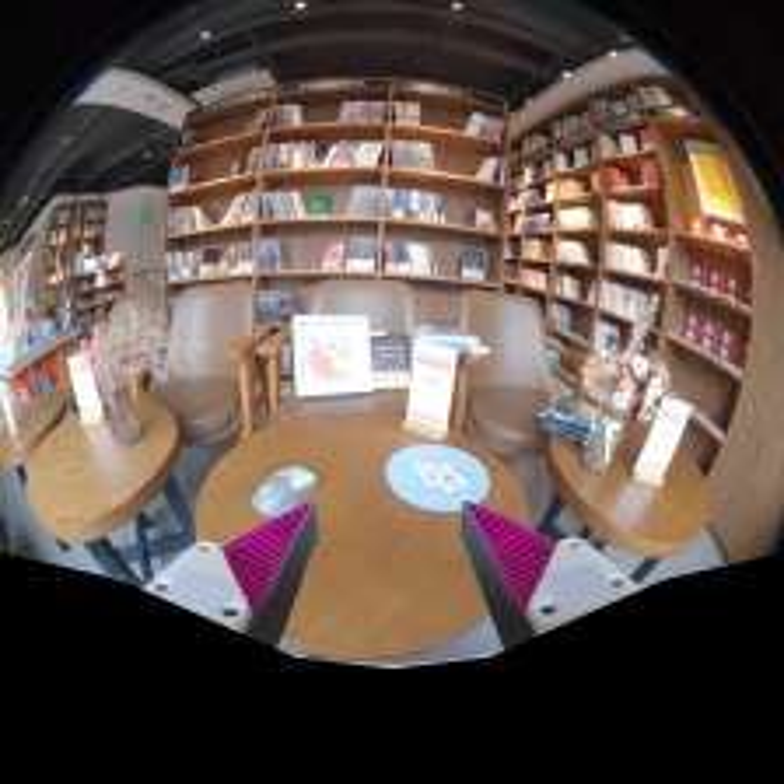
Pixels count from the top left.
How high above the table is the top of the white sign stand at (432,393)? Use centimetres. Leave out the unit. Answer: 19.7
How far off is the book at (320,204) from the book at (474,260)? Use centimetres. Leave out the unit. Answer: 120.5
